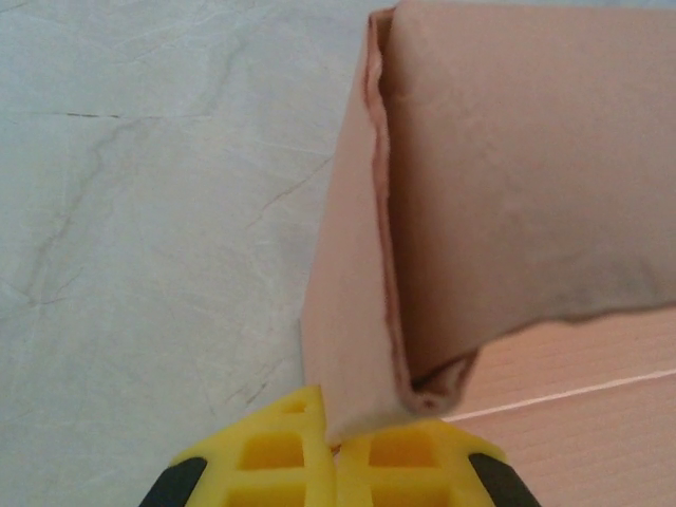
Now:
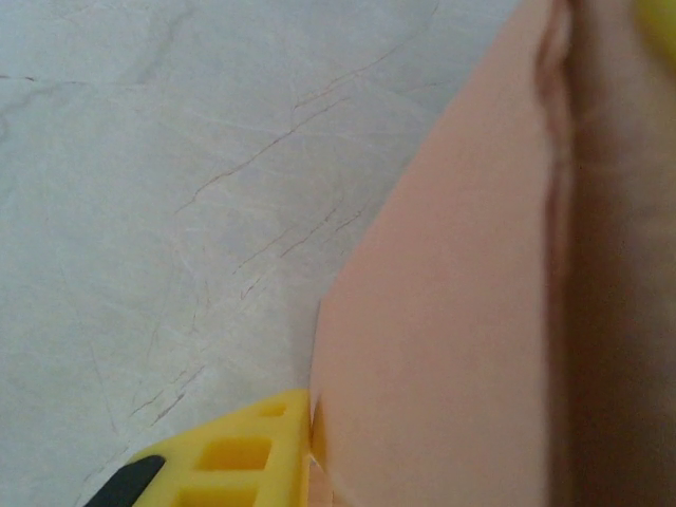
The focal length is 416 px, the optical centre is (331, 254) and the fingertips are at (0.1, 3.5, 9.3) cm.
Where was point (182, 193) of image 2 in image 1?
[250, 211]
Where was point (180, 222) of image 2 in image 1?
[251, 236]
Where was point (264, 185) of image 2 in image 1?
[320, 201]
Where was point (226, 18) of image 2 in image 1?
[274, 50]
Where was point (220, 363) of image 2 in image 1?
[294, 357]
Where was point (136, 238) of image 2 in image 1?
[215, 252]
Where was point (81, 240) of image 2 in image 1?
[171, 255]
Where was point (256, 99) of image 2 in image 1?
[306, 124]
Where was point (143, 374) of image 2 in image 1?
[232, 367]
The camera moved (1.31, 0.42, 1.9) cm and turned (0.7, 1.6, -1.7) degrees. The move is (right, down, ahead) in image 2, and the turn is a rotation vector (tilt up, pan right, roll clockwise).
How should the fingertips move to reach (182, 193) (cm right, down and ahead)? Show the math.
Same point in image 1: (250, 211)
Lens distortion: small
Corrected for the turn = (250, 211) rotated by (-0.7, -1.6, 1.7) degrees = (239, 213)
Shift in x = 239 - 182 = 57 px
Pixels from centre = 239 - 331 = -92 px
Depth = (focal length * move right - pixels from centre * move ahead) / shift = (416 * 1.31 - (-92) * 1.9) / 57 = (544.96 - (-174.8)) / 57 = 719.76 / 57 = 12.6 cm
Right of the camera = (x - centre x) * depth / focal length = (182 - 331) * 12.6 / 416 = -4.5 cm
Down from the camera = (y - centre y) * depth / focal length = (193 - 254) * 12.6 / 416 = -1.8 cm
Offset = (right, down, depth) - fingertips = (-4.5, -1.8, 12.6) - (0.1, 3.5, 9.3) = (-4.6, -5.3, 3.3) cm
Between the fingers? no
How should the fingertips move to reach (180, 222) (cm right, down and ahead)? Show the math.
Same point in image 1: (251, 236)
Lens distortion: small
Corrected for the turn = (251, 236) rotated by (-0.7, -1.6, 1.7) degrees = (239, 238)
Shift in x = 239 - 180 = 59 px
Pixels from centre = 239 - 331 = -92 px
Depth = (focal length * move right - pixels from centre * move ahead) / shift = (416 * 1.31 - (-92) * 1.9) / 59 = (544.96 - (-174.8)) / 59 = 719.76 / 59 = 12.2 cm
Right of the camera = (x - centre x) * depth / focal length = (180 - 331) * 12.2 / 416 = -4.4 cm
Down from the camera = (y - centre y) * depth / focal length = (222 - 254) * 12.2 / 416 = -0.9 cm
Offset = (right, down, depth) - fingertips = (-4.4, -0.9, 12.2) - (0.1, 3.5, 9.3) = (-4.5, -4.4, 2.9) cm
Between the fingers? no
